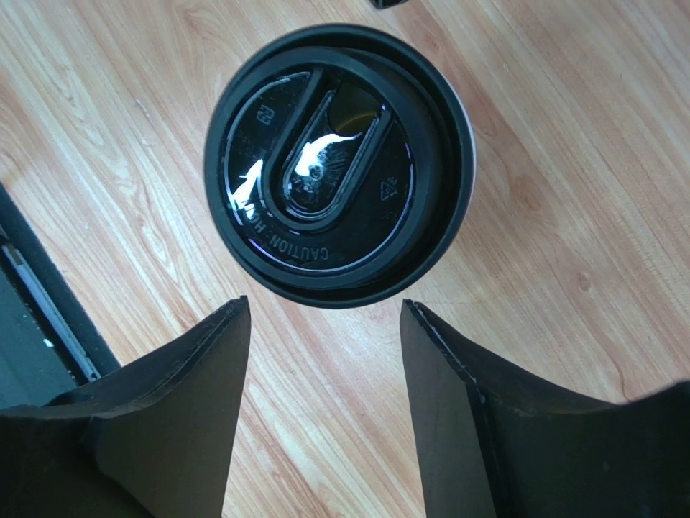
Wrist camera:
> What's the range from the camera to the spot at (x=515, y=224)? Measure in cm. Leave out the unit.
23.0
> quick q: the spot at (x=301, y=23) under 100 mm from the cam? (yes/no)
No.
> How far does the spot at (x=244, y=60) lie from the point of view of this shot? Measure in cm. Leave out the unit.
24.8
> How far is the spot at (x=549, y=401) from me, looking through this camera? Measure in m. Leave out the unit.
0.070
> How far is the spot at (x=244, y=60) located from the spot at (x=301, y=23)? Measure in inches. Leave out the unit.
1.4
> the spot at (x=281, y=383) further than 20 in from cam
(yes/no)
No.
